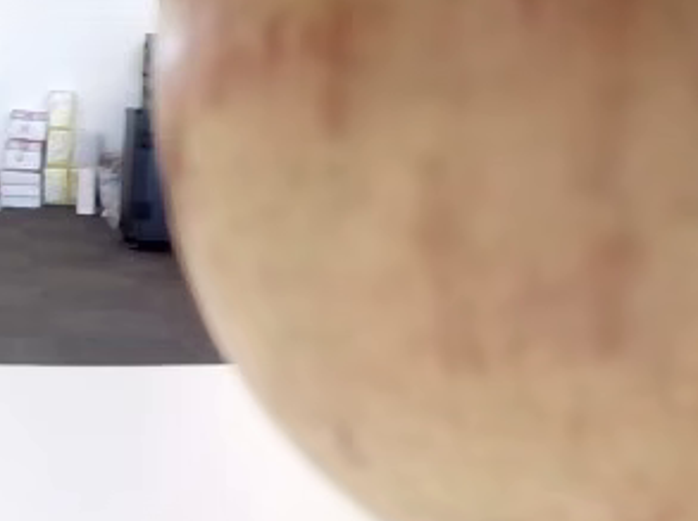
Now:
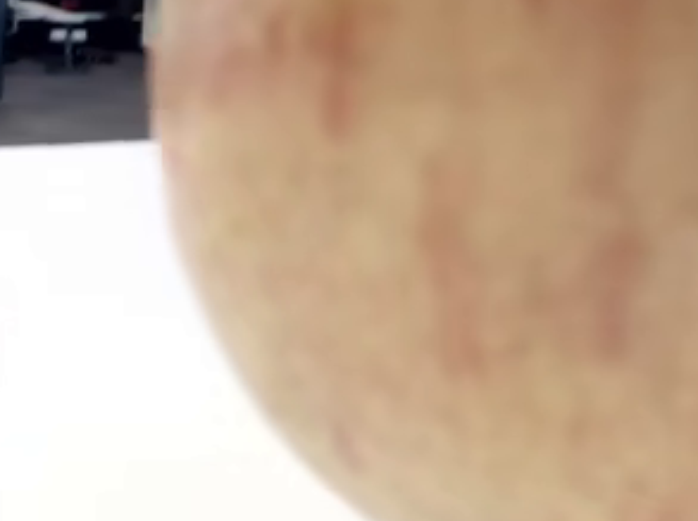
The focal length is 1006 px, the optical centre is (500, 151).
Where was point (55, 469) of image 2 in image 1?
out of view
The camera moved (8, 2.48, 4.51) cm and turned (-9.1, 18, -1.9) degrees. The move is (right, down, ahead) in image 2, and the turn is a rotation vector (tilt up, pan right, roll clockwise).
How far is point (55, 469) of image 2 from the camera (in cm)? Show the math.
Same point in image 1: out of view, so can't triangulate
Depth ≈ 23.1 cm
